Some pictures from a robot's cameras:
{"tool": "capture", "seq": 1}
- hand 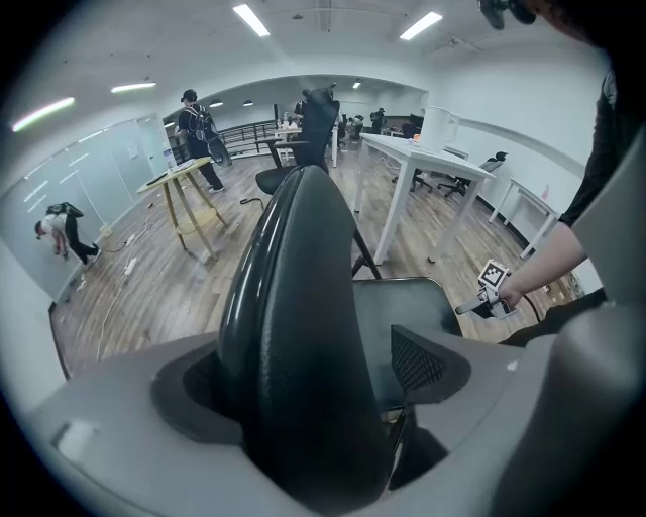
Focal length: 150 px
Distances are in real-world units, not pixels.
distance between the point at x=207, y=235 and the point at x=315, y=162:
1243 mm
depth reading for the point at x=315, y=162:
1061 mm
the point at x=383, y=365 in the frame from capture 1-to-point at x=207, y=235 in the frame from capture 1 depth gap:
1005 mm
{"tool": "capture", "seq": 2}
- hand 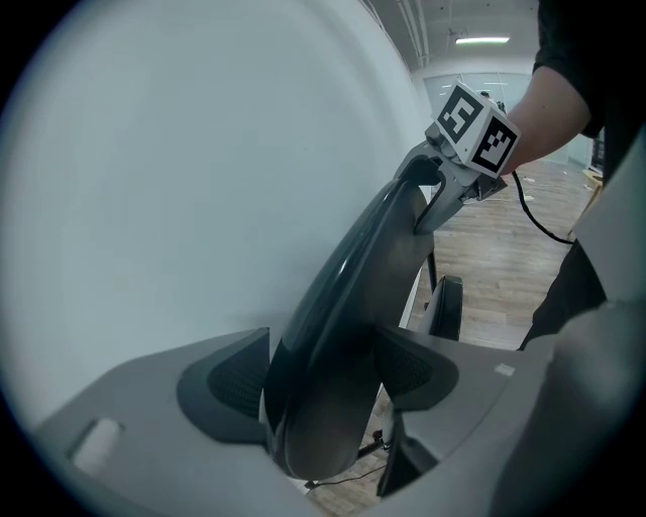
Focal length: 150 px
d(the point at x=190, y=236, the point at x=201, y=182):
41 mm
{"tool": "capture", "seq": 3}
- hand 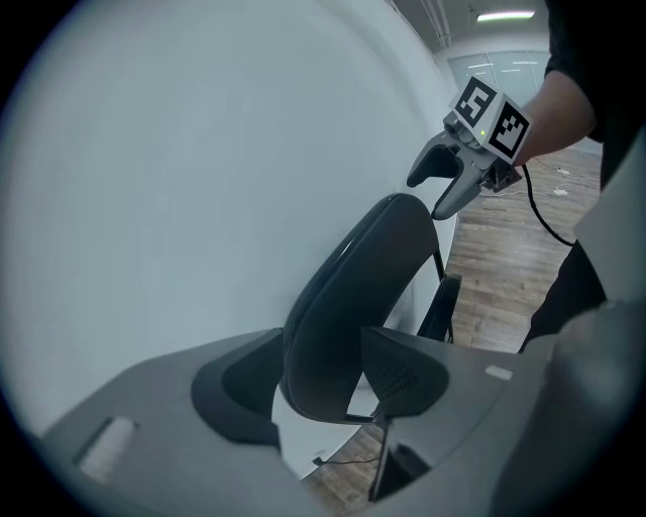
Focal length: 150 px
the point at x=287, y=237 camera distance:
159 mm
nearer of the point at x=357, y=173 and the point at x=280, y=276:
the point at x=280, y=276
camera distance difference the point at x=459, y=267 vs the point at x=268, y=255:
750 mm
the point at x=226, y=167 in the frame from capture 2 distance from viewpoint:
100 mm
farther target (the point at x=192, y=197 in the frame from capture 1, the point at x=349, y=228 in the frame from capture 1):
the point at x=192, y=197 in the frame from capture 1
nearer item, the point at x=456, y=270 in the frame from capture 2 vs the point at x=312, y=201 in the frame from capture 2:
the point at x=312, y=201 in the frame from capture 2
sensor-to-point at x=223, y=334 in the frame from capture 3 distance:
125 mm
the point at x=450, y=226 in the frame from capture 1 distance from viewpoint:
797 mm
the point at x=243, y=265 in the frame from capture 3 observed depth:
133 mm
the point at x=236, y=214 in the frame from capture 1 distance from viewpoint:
1575 mm
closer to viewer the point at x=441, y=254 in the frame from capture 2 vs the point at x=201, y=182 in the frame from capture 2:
the point at x=201, y=182 in the frame from capture 2
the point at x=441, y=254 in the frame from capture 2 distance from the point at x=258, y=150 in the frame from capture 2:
1445 mm
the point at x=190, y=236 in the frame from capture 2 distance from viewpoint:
89 mm
